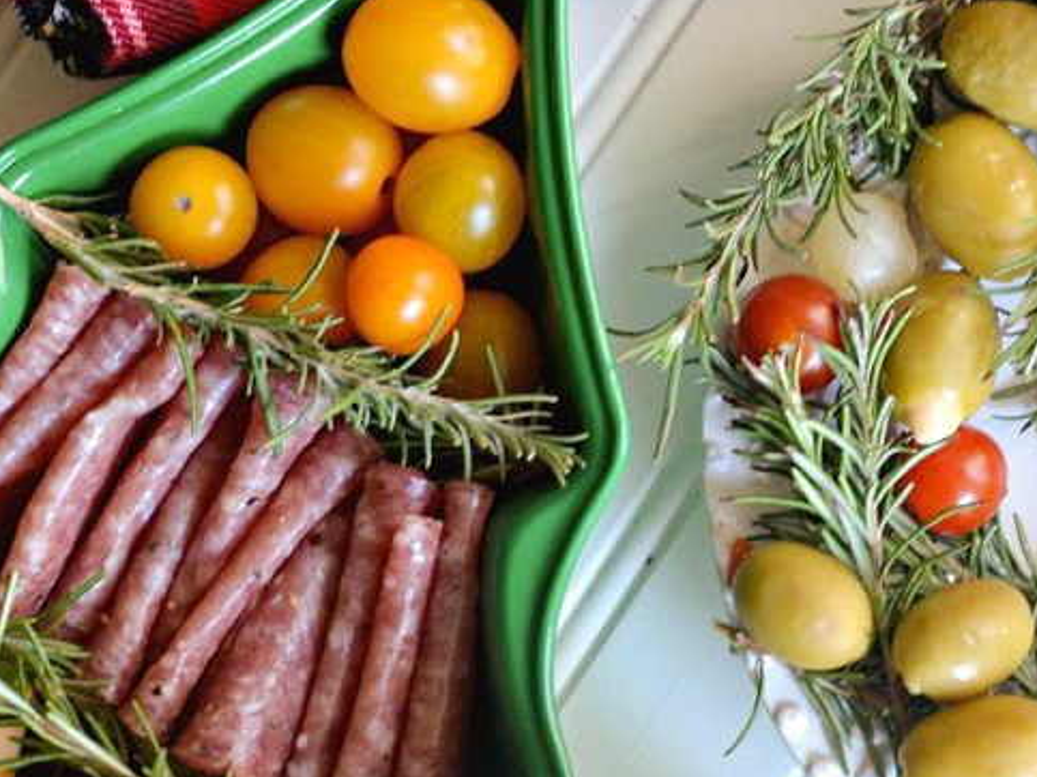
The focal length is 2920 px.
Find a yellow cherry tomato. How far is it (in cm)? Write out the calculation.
Position in the image: (432, 56)
Endpoints: (346, 31), (514, 80)
Size in pixels = √((514 - 346)² + (80 - 31)²) = 175 px
Actual size ≈ 3.5 cm
Depth = focal length · actual size / size in pixels = 2920 · 3.5 / 175 = 58.4 cm
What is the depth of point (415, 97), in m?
0.588
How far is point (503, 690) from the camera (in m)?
0.577
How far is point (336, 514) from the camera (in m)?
0.597
